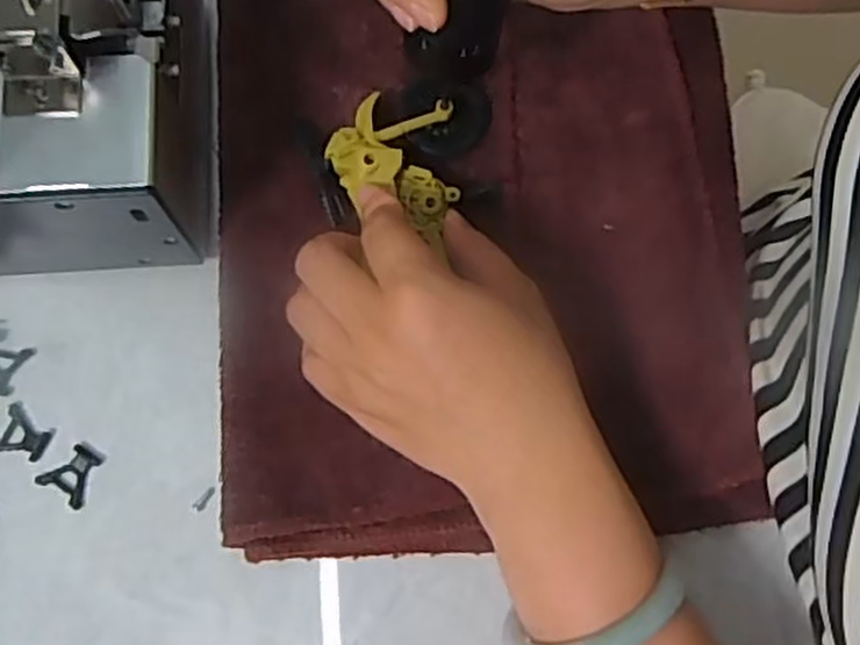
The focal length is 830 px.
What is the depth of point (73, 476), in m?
0.323
